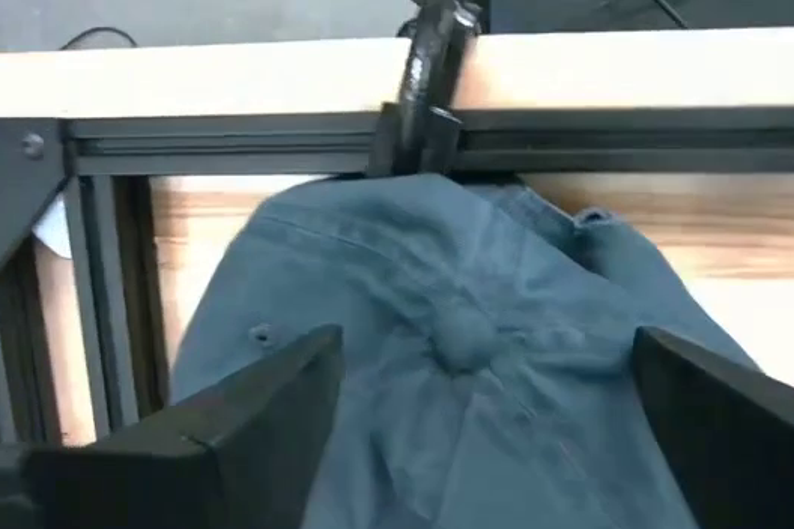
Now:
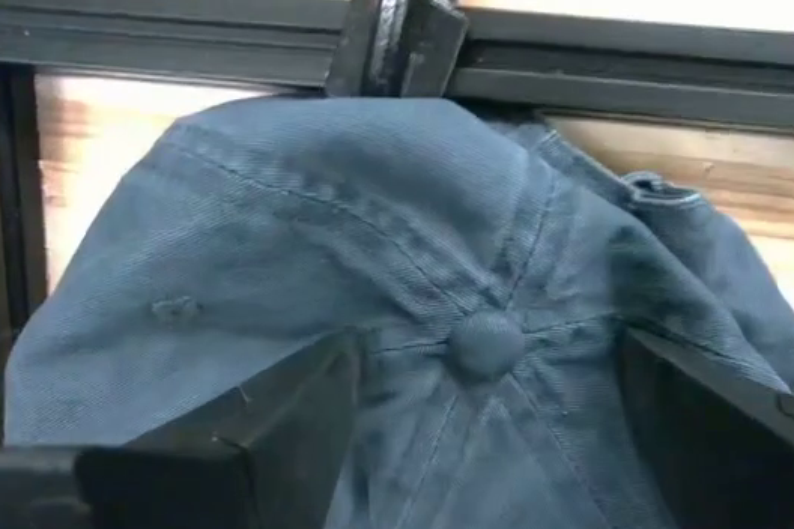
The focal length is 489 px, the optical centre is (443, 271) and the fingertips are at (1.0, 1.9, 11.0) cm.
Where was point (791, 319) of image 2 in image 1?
[694, 310]
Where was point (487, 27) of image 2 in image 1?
[476, 122]
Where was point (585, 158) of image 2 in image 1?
[551, 208]
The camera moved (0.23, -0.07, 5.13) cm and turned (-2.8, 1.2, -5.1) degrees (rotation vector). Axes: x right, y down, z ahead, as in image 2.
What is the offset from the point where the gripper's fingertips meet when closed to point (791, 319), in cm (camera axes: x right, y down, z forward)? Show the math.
Same point in image 1: (694, 310)
Lens distortion: small
With the camera's turn undone = (694, 310) rotated by (2.8, -1.2, 5.1) degrees = (677, 307)
Parallax in x = 677 - 791 = -114 px
Pixels from centre = 677 - 443 = 234 px
Depth = (focal length · move right - pixels from centre · move ahead) / parallax = (489 · 0.23 - 234 · 5.13) / (-114) = (112.47 - 1200.42) / (-114) = -1087.95 / (-114) = 9.5 cm
Right of the camera = (x - centre x) · depth / focal length = (791 - 443) · 9.5 / 489 = 6.8 cm
Down from the camera = (y - centre y) · depth / focal length = (319 - 271) · 9.5 / 489 = 0.9 cm
From the fingertips = (right, down, depth) - fingertips = (6.8, 0.9, 9.5) - (1.0, 1.9, 11.0) = (5.8, -1.0, -1.5) cm
Is that point where the fingertips would close? no
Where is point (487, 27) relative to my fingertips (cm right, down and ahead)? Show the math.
Same point in image 1: (476, 122)
Lens distortion: small
With the camera's turn undone = (476, 122) rotated by (2.8, -1.2, 5.1) degrees = (481, 99)
Parallax in y = 99 - 27 = 72 px
Pixels from centre = 99 - 271 = -172 px
Depth = (focal length · move down - pixels from centre · move ahead) / parallax = (489 · (-0.07) - (-172) · 5.13) / 72 = (-34.23 - (-882.36)) / 72 = 848.13 / 72 = 11.8 cm
Right of the camera = (x - centre x) · depth / focal length = (487 - 443) · 11.8 / 489 = 1.1 cm
Down from the camera = (y - centre y) · depth / focal length = (27 - 271) · 11.8 / 489 = -5.9 cm
From the fingertips = (right, down, depth) - fingertips = (1.1, -5.9, 11.8) - (1.0, 1.9, 11.0) = (0.1, -7.8, 0.8) cm
Is that point where the fingertips would close? no
